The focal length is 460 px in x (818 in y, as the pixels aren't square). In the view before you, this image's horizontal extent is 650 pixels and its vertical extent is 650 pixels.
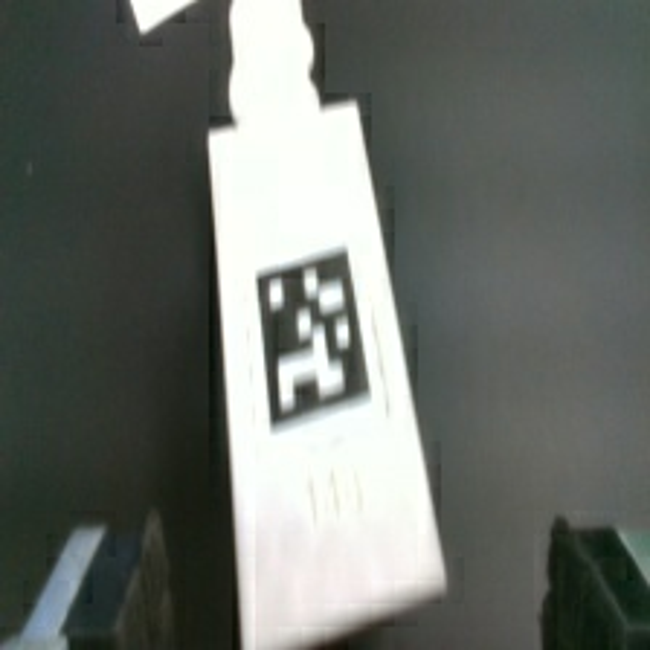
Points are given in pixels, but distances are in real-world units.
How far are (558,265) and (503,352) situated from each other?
2.6 cm

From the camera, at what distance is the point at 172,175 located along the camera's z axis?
14.1cm

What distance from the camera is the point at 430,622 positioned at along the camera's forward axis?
110mm

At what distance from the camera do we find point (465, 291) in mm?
136

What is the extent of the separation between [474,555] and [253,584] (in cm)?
6.3

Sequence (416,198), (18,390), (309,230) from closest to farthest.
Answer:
1. (309,230)
2. (18,390)
3. (416,198)

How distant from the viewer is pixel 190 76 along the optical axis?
15.2cm

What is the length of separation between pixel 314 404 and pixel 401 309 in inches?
2.11

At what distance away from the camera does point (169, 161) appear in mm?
142

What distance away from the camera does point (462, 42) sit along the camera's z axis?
16.5cm

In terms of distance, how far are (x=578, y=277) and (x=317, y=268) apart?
0.09 meters

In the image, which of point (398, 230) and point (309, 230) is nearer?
point (309, 230)

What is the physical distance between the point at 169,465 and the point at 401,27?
115 millimetres

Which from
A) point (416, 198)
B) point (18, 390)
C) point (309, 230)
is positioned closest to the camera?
point (309, 230)

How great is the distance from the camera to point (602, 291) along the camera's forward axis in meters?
0.14

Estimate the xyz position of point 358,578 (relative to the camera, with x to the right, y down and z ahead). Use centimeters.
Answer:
(0.5, 2.5, 7.7)

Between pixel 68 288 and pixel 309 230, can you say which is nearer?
pixel 309 230

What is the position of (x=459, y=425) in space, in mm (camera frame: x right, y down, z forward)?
(35, 16, 124)

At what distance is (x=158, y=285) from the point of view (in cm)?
13.0

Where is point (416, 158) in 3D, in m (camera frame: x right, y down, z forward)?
(0.028, -0.030, 0.149)

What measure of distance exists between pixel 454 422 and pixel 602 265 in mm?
58

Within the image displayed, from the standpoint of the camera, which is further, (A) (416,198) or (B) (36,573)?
(A) (416,198)

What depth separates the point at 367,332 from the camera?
9.1 cm
